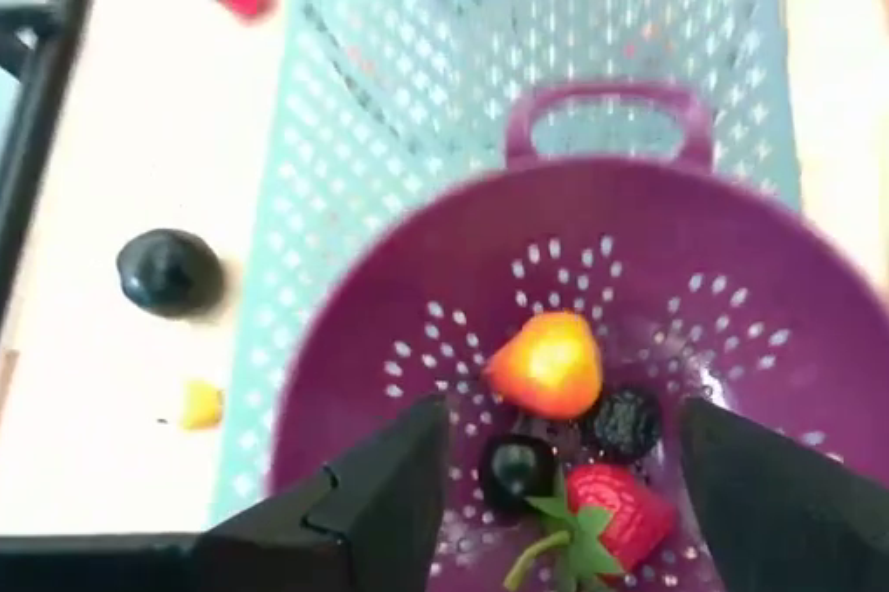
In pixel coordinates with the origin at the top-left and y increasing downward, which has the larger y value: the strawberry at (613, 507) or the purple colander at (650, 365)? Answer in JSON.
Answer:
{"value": "the strawberry"}
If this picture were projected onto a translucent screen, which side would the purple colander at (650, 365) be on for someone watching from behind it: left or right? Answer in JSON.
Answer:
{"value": "left"}
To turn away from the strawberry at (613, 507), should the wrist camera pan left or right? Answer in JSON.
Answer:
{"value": "left"}
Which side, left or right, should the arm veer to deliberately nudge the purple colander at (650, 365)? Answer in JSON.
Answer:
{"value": "right"}
